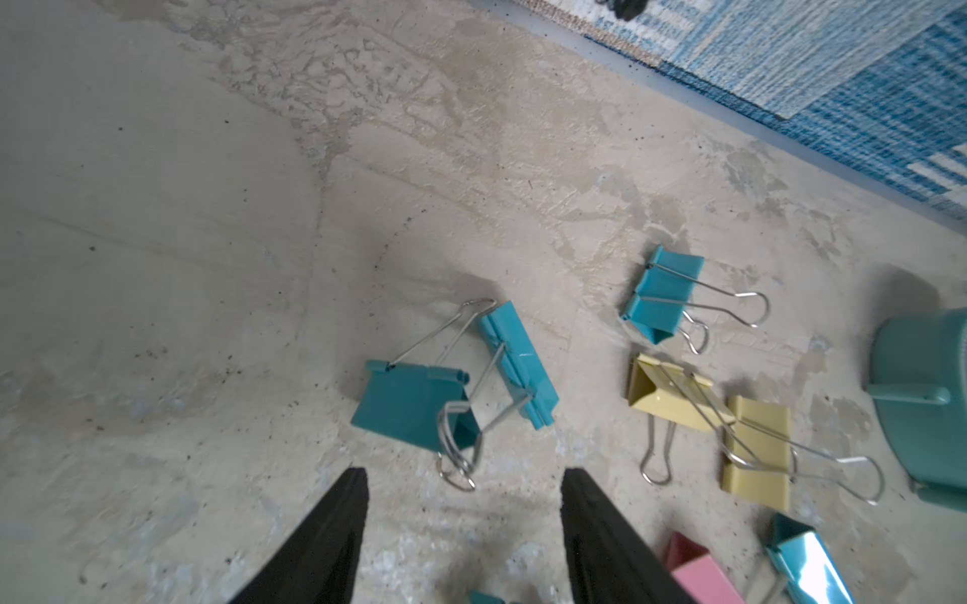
Query: Going by the photo, to move the teal binder clip @ <656, 311> to where the blue clip @ <501, 328> is, would you go right or left?
Result: left
Query: Moving the gripper 11 centimeters ahead, are its fingertips left short of the blue clip @ <501, 328>? Reply YES or NO.
Result: NO
Query: Would a 15 centimeters advance along the gripper axis leave the fingertips short of the level of the teal binder clip @ <656, 311>? Reply YES or NO.
Result: NO
